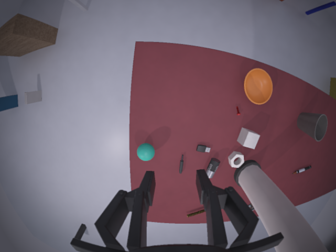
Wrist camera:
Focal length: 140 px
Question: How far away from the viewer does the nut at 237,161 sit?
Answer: It's 35.7 cm away.

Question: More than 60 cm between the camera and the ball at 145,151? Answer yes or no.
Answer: no

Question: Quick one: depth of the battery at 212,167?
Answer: Estimated at 34.2 cm.

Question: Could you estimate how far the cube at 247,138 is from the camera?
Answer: 30.6 cm.

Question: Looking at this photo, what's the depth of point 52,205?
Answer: 158.2 cm.

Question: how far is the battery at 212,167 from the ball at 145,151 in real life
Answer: About 17.2 cm.

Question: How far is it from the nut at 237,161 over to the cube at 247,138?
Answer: Just about 8.6 cm.

